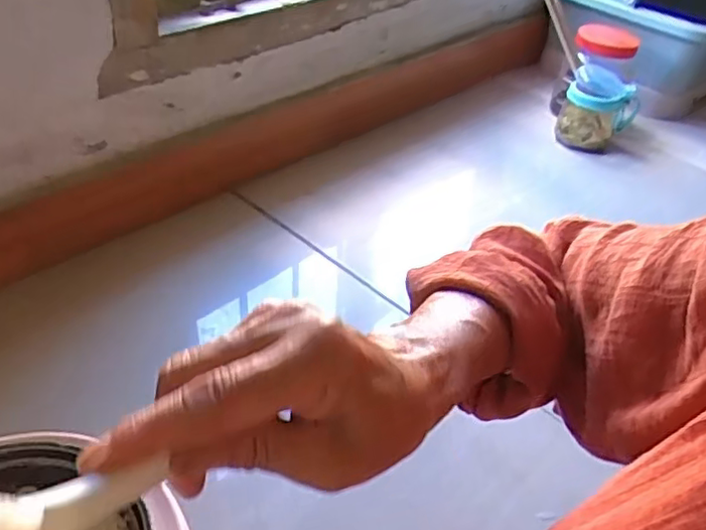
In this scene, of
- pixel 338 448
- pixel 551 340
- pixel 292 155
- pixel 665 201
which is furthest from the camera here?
pixel 665 201

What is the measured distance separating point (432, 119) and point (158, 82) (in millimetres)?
500

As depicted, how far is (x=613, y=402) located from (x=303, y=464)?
0.597ft

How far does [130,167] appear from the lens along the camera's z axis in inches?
28.91

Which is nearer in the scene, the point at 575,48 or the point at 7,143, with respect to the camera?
the point at 7,143

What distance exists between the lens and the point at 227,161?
85.1 centimetres

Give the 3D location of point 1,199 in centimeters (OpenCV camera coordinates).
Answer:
(-34.8, -6.5, 64.2)

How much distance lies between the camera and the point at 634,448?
0.308m

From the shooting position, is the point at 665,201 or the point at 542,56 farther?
the point at 542,56

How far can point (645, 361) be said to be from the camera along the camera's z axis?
0.310m

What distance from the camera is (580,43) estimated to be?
110.3cm

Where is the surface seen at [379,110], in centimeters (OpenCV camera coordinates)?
(4.1, -24.4, 102.3)

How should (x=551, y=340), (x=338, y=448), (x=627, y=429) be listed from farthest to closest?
1. (x=551, y=340)
2. (x=627, y=429)
3. (x=338, y=448)

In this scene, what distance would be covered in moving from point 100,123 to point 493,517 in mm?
541

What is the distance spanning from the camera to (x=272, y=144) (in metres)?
0.898

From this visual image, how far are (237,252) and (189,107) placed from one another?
19.0 cm

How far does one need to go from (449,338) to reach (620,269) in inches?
4.21

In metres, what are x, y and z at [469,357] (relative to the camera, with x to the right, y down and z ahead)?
(0.054, 0.042, 0.298)

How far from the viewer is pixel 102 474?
197 mm

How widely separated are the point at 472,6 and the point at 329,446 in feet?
3.380

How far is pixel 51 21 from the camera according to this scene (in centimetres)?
59.8

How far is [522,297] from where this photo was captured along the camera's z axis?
0.343 meters

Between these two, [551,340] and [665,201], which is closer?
[551,340]
